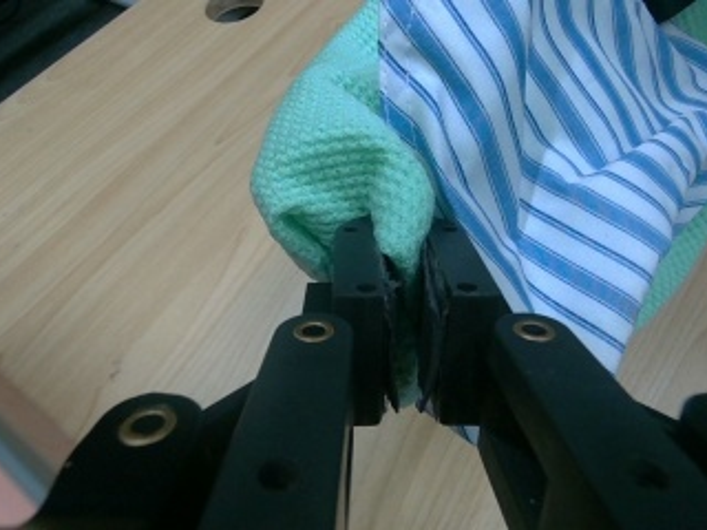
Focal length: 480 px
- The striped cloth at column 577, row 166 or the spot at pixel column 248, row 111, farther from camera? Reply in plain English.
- It would be the spot at pixel column 248, row 111.
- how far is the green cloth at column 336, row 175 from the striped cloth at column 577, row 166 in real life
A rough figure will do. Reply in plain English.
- They're about 0.07 m apart.
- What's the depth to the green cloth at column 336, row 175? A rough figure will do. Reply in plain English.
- About 0.10 m.
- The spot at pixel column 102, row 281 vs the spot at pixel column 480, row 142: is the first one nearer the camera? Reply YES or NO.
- NO
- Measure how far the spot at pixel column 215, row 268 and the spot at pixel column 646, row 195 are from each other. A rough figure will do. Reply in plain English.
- That's roughly 0.22 m.
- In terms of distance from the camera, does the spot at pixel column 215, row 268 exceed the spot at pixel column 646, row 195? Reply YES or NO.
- YES
